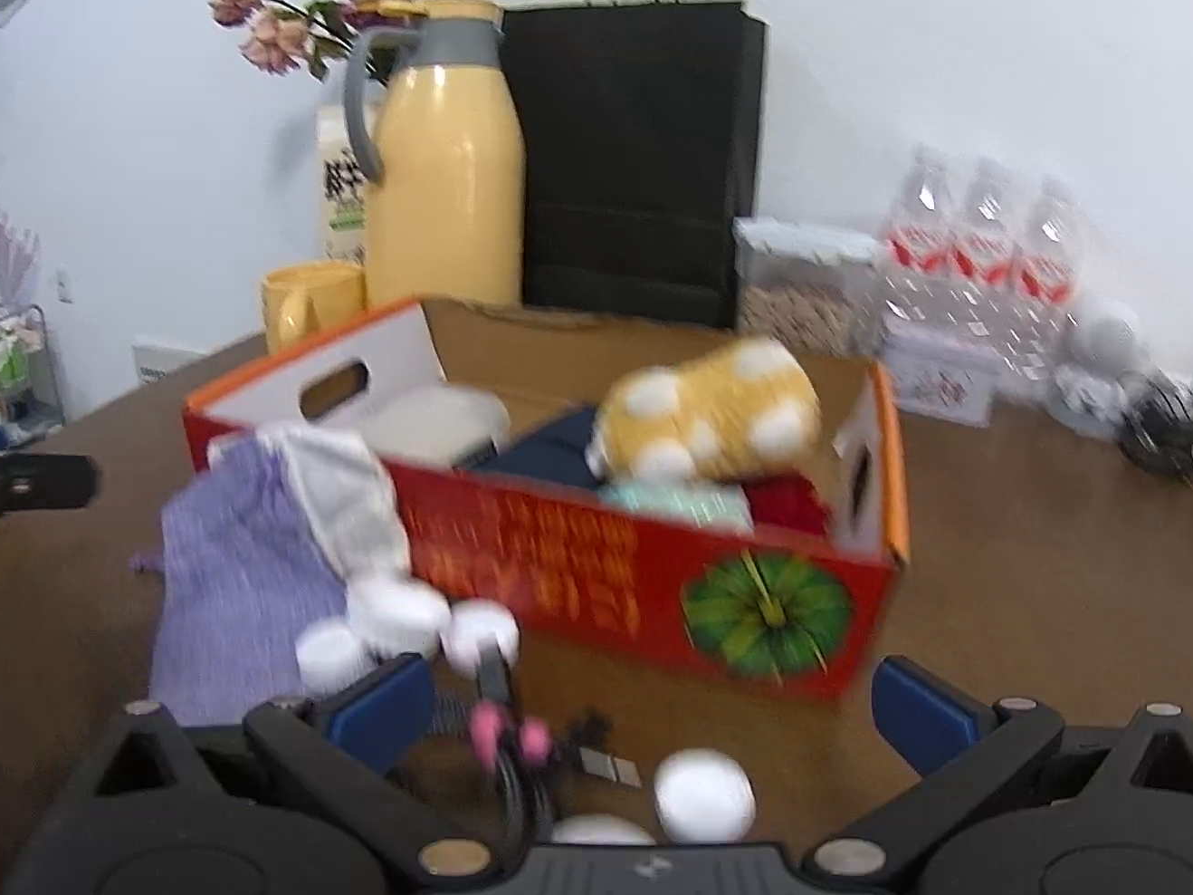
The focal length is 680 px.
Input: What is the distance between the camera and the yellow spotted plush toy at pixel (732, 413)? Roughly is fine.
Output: approx. 29 cm
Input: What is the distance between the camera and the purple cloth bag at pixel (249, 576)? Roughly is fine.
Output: approx. 26 cm
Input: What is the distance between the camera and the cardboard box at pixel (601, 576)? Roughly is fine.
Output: approx. 24 cm
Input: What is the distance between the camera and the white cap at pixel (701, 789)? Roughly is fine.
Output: approx. 20 cm
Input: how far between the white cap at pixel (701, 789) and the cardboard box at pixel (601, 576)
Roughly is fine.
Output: approx. 8 cm
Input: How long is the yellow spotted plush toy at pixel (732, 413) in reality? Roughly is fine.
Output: approx. 10 cm
